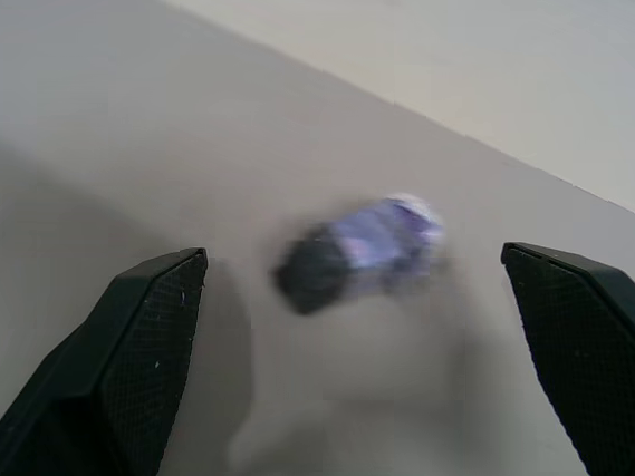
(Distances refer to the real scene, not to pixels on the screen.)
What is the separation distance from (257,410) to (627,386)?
6.2 centimetres

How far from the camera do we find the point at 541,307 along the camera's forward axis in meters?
0.085

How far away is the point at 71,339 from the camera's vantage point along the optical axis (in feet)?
0.208

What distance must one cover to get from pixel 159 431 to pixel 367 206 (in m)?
0.067

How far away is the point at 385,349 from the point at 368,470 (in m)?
0.024

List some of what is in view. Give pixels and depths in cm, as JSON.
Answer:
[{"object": "small grey cylinder", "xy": [378, 240], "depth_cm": 9.9}]

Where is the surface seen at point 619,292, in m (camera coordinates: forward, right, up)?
(0.068, 0.047, -0.009)

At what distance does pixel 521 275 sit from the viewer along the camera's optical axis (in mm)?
94

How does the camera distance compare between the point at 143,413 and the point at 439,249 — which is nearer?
the point at 143,413

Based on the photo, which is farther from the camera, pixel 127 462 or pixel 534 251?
pixel 534 251

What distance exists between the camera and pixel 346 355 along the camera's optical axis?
94 millimetres

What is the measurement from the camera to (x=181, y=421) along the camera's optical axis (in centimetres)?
8.2

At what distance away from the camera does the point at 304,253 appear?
102 millimetres

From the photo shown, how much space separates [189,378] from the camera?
0.087m

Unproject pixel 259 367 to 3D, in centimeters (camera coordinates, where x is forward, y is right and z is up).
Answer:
(9.0, -1.2, -2.7)

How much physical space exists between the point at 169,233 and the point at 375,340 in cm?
5.3

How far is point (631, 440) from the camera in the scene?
60 millimetres
